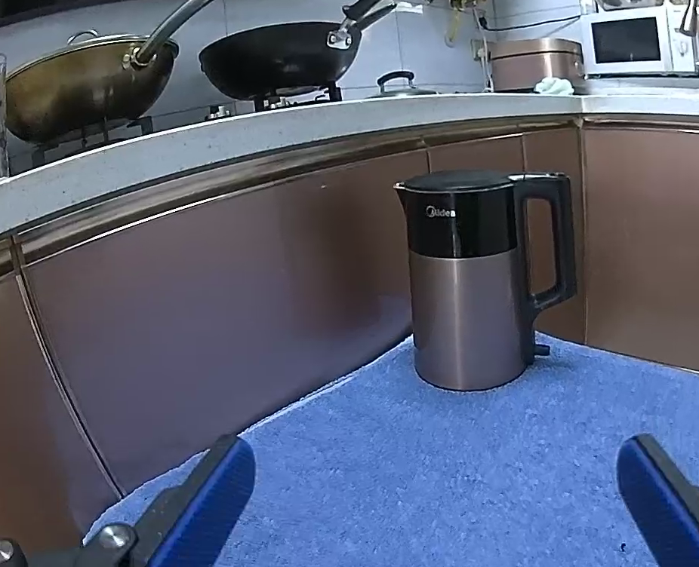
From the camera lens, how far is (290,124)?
0.51 meters

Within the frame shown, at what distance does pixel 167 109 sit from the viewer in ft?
3.12

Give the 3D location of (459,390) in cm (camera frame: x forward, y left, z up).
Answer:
(52.6, -12.8, -12.6)

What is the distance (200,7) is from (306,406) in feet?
1.68

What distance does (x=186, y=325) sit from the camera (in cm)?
47.6

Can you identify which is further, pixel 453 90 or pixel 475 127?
pixel 453 90

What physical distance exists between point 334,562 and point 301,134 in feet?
1.46

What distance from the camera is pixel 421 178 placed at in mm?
530

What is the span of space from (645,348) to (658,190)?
442mm

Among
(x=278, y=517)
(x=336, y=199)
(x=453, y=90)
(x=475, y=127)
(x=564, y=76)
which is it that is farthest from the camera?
(x=453, y=90)

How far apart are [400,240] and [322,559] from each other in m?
0.45

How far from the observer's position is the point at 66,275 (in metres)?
0.39

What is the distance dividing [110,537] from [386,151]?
608 millimetres

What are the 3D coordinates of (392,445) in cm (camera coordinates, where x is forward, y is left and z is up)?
(45.3, -4.0, -16.6)

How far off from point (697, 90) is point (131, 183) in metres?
1.60

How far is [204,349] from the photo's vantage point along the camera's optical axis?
493 millimetres

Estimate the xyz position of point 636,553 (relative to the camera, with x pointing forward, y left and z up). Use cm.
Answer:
(25.1, -20.5, -20.3)

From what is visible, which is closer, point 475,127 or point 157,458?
point 157,458

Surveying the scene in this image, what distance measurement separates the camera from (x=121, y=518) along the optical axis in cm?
38.8

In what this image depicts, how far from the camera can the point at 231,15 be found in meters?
0.99

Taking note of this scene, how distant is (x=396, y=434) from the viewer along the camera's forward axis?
18.46 inches

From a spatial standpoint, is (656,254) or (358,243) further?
(656,254)

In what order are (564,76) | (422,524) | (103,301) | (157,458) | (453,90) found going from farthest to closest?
(453,90)
(564,76)
(157,458)
(103,301)
(422,524)
